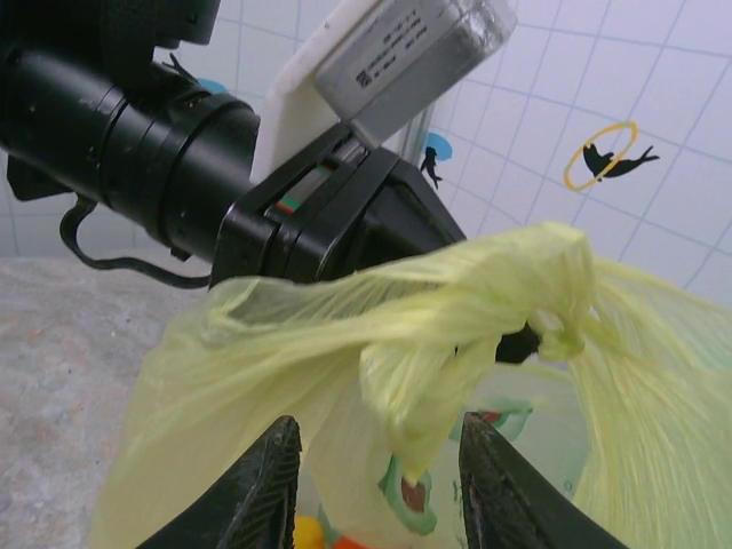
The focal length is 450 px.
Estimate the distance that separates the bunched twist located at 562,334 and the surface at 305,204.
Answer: The distance is about 0.092 m.
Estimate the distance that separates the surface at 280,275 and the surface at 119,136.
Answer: The distance is about 0.077 m.
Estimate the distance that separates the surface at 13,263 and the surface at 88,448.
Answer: The distance is about 0.302 m.
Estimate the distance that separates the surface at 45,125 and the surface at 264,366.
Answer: The distance is about 0.116 m.
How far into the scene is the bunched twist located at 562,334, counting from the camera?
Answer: It's 0.145 m away.
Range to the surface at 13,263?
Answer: The surface at 13,263 sits about 0.506 m away.
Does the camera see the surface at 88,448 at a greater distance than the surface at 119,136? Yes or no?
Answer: Yes.
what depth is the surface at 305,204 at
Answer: That's 0.121 m.
